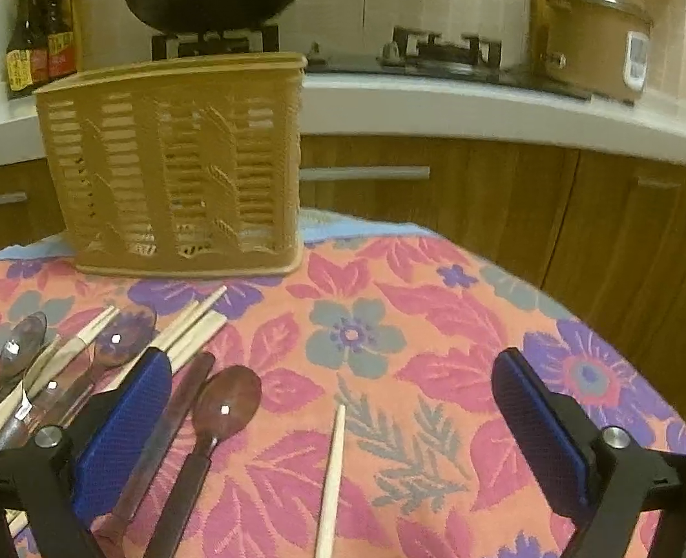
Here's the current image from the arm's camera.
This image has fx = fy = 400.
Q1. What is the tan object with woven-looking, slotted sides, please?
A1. A plastic basket

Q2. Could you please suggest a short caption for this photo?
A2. Utensils on a floral tablecloth

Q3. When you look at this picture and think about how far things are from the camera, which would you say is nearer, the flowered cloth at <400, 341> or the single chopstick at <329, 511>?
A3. single chopstick

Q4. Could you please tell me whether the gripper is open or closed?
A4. The gripper is open.

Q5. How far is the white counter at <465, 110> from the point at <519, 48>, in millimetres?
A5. 756

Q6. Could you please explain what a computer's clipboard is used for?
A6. It temporarily holds copied or cut data so that it can be pasted elsewhere.

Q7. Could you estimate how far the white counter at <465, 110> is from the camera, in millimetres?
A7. 378

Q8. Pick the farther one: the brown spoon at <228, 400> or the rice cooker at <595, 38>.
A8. rice cooker

